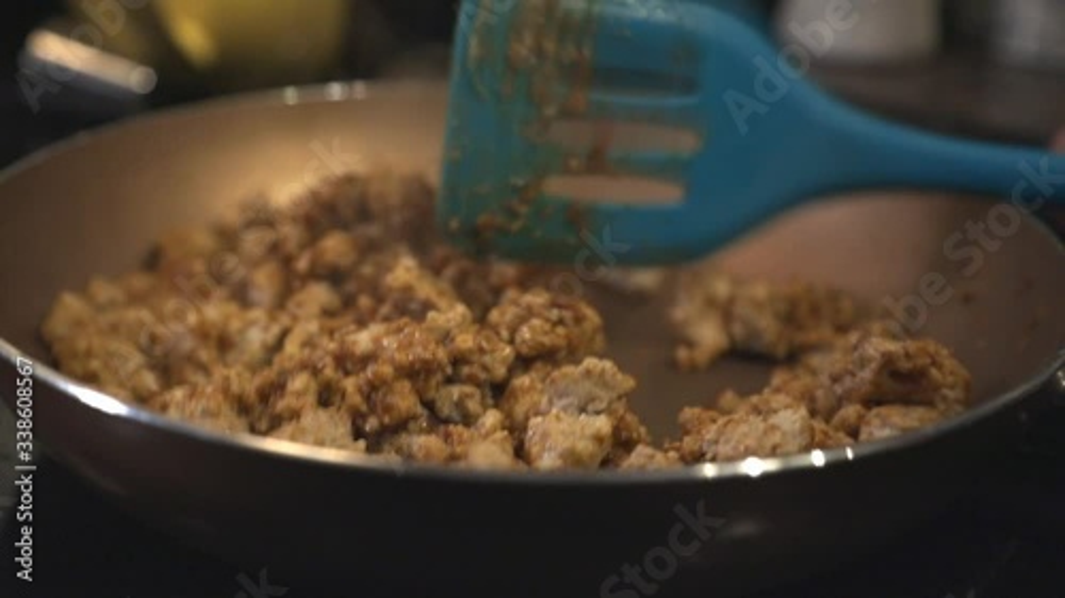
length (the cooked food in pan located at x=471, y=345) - 0.23m.
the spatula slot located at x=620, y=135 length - 0.04m.
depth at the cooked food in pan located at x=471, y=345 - 0.47m.
